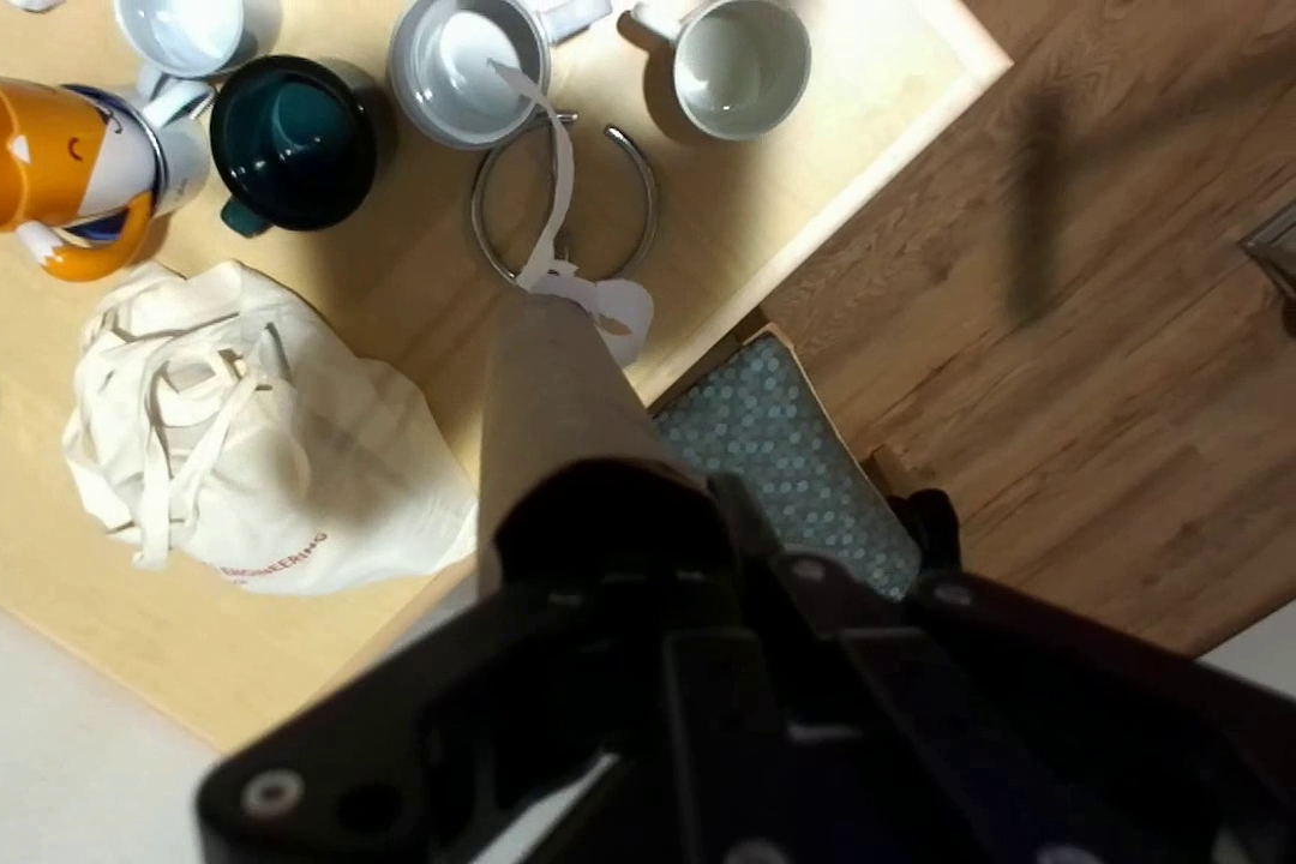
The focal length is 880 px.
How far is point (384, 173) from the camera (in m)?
0.62
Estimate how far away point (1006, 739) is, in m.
0.09
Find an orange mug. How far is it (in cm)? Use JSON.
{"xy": [48, 143], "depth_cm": 48.4}
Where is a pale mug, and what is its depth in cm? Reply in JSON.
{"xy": [742, 66], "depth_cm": 53.8}
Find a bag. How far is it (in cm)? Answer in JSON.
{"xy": [275, 455], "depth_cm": 59.9}
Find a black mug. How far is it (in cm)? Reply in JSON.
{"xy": [298, 141], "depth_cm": 61.5}
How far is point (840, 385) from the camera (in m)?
1.47
